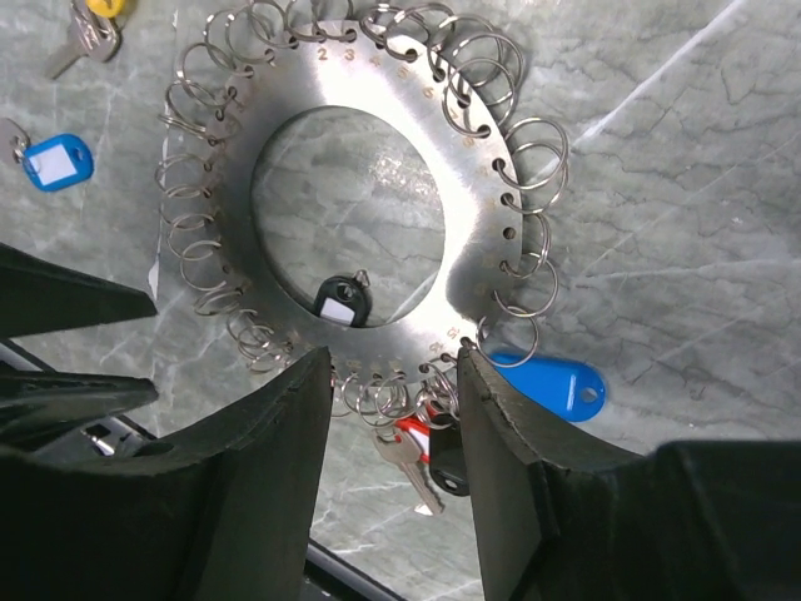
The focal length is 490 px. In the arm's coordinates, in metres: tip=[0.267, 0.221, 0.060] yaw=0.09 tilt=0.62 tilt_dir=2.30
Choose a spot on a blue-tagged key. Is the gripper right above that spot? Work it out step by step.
Blue-tagged key: at (566, 387)
Spot straight below the gripper: (446, 301)
Error right in the picture ≈ 0.048 m
Error up in the picture ≈ -0.024 m
Picture right, in the arm's axes = (cos(yaw), sin(yaw)) = (cos(0.09), sin(0.09)) = (0.996, 0.090)
Picture up, in the arm's axes = (-sin(yaw), cos(yaw)) = (-0.090, 0.996)
Move = error right × picture right + error up × picture up = 0.048 × (0.996, 0.090) + (-0.024) × (-0.090, 0.996) = (0.050, -0.020) m
Target = tip + move = (0.267, 0.221) + (0.050, -0.020) = (0.317, 0.201) m
Length of the move = √(0.050² + (-0.020)²) = 0.054 m
Lined up (within 0.02 m)? 0.054 ≥ 0.02, so no
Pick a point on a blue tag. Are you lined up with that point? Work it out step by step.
Blue tag: at (56, 163)
Spot straight below the gripper: (446, 301)
Error right in the picture ≈ -0.201 m
Error up in the picture ≈ 0.045 m
Picture right, in the arm's axes = (cos(yaw), sin(yaw)) = (cos(0.09), sin(0.09)) = (0.996, 0.090)
Picture up, in the arm's axes = (-sin(yaw), cos(yaw)) = (-0.090, 0.996)
Move = error right × picture right + error up × picture up = -0.201 × (0.996, 0.090) + 0.045 × (-0.090, 0.996) = (-0.204, 0.027) m
Target = tip + move = (0.267, 0.221) + (-0.204, 0.027) = (0.063, 0.248) m
Length of the move = √((-0.204)² + 0.027²) = 0.206 m
Lined up (within 0.02 m)? 0.206 ≥ 0.02, so no
